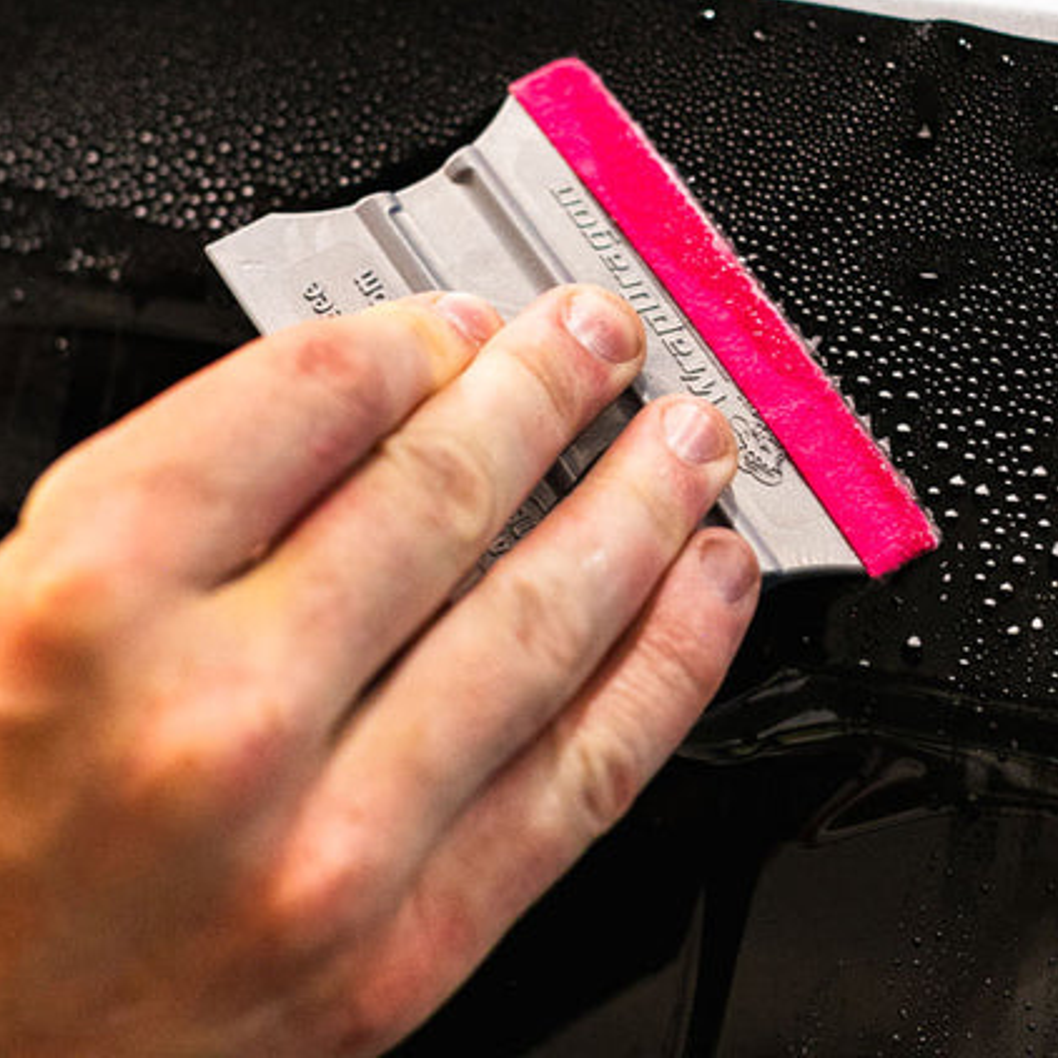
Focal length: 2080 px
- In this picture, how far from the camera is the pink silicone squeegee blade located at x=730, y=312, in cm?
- 32.3 centimeters.
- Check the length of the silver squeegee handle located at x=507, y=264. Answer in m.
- I make the silver squeegee handle located at x=507, y=264 about 0.106 meters.
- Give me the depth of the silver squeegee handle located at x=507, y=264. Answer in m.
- I'd estimate 0.326 meters.
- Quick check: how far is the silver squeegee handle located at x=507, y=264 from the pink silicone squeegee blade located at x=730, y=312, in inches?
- 1.4 inches or so.
